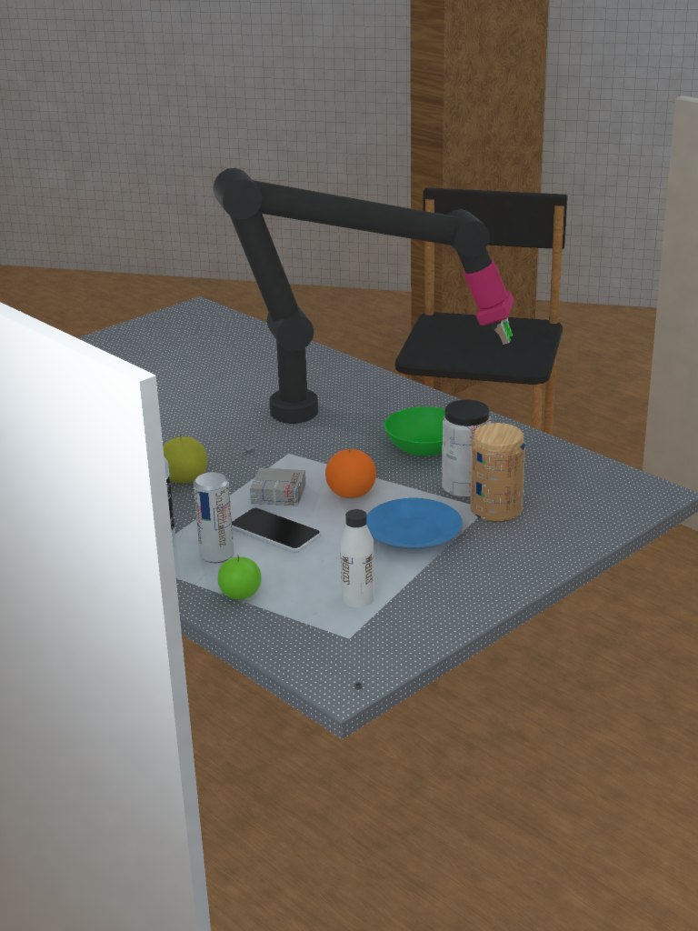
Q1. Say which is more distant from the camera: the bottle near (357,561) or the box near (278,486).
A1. Looks like the box.

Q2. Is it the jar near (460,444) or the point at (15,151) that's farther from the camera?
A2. The more distant is the point at (15,151).

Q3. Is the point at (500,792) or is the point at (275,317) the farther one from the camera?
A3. The point at (500,792), it's more distant.

